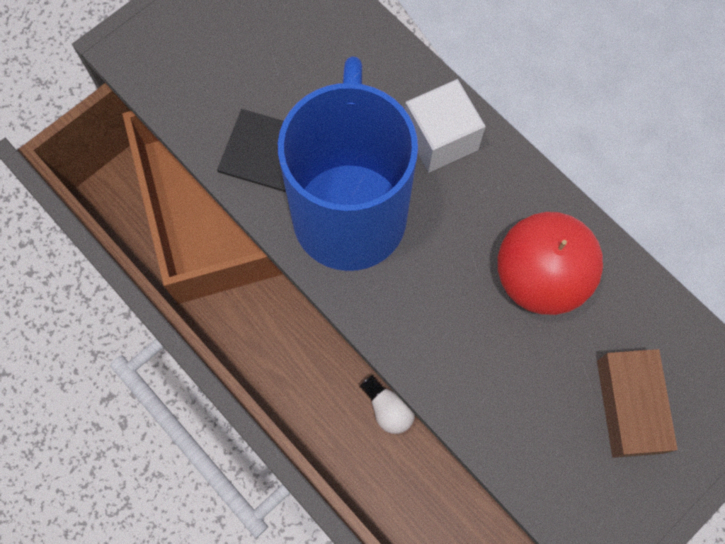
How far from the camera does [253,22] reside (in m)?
0.578

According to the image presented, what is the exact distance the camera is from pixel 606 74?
1.672 meters

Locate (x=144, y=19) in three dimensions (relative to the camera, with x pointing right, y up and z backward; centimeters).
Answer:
(-14.8, 17.1, -57.8)

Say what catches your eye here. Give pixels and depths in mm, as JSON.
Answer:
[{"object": "tile", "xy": [254, 151], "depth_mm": 545}, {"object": "mug", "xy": [348, 166], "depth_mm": 542}]

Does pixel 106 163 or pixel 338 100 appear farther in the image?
pixel 106 163

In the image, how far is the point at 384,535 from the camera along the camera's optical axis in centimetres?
58.2

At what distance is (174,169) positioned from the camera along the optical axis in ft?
2.159

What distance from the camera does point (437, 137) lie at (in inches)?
20.21

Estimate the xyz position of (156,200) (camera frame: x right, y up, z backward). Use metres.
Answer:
(-0.154, 0.054, -0.639)

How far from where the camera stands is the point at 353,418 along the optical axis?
23.83 inches

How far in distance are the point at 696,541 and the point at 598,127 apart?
1.077 m

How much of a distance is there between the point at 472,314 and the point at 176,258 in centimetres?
24.0

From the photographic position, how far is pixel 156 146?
0.664m

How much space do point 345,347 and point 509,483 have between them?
176 mm

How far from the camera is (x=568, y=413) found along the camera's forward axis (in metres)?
0.501

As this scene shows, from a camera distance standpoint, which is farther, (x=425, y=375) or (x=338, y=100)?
(x=425, y=375)

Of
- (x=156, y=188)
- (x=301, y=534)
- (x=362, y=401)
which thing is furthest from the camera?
(x=301, y=534)

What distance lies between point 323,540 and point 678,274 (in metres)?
1.068
